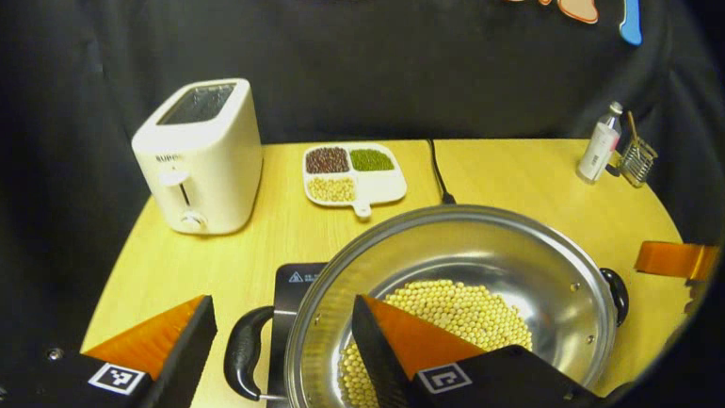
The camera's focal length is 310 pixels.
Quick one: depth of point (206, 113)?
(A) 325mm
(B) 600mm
A
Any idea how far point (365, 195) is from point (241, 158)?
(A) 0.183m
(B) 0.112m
A
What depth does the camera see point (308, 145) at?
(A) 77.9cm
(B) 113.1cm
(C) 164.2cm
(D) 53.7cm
D
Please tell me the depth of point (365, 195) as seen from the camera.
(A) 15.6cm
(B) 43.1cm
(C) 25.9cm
B
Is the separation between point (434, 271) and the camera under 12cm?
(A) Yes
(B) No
B
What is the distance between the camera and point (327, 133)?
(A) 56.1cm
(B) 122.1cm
A
